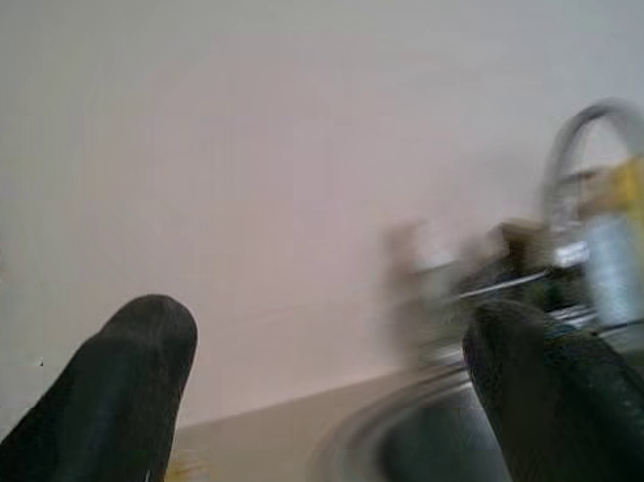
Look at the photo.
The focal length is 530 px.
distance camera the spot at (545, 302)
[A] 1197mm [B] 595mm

B

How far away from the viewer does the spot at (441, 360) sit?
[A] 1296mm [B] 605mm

B

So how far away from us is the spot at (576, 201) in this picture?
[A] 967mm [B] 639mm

B

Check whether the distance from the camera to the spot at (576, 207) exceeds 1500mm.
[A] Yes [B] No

B

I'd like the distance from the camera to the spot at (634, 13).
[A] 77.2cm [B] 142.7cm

A

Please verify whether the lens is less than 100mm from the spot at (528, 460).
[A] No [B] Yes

B

